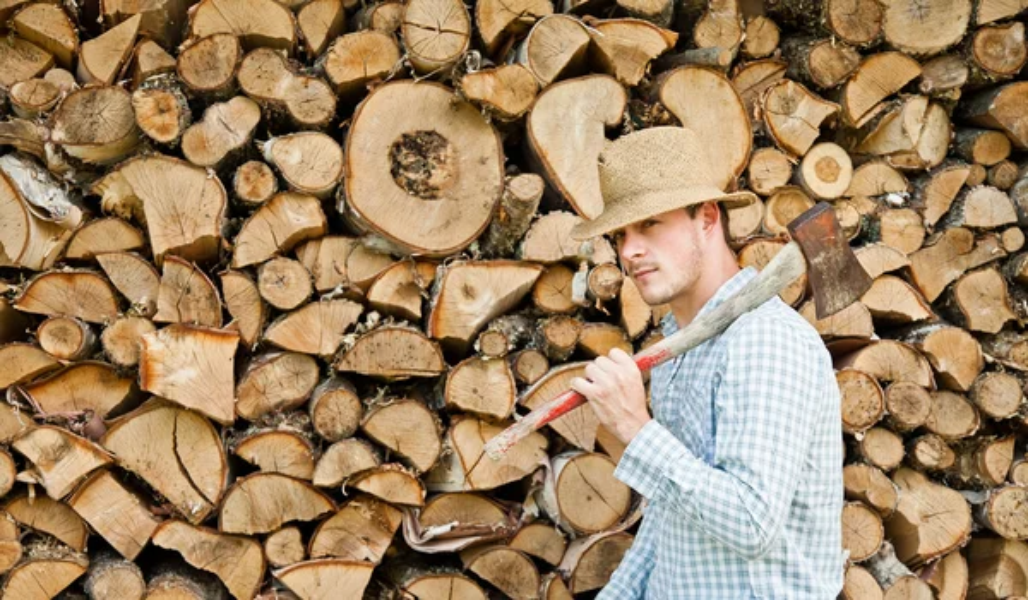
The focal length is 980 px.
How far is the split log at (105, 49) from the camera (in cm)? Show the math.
Edge pixels: (138, 13), (88, 83)
Actual size ≈ 27.2 cm
Size in pixels = √((138 − 88)² + (83 − 13)²) = 86 px
Distance = focal length × actual size / size in pixels = 980 × 27.2 / 86 = 310.0 cm
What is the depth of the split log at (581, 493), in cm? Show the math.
Edge pixels: (539, 495), (635, 495)
Actual size ≈ 30.7 cm
Size in pixels = 635 − 539 = 96 px
Distance = focal length × actual size / size in pixels = 980 × 30.7 / 96 = 313.4 cm
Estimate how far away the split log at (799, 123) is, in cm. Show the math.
Edge pixels: (763, 94), (820, 135)
Actual size ≈ 23.8 cm
Size in pixels = √((820 − 763)² + (135 − 94)²) = 70 px
Distance = focal length × actual size / size in pixels = 980 × 23.8 / 70 = 333.2 cm
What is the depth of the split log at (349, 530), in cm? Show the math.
Edge pixels: (315, 529), (398, 529)
Actual size ≈ 26.1 cm
Size in pixels = 398 − 315 = 83 px
Distance = focal length × actual size / size in pixels = 980 × 26.1 / 83 = 308.2 cm
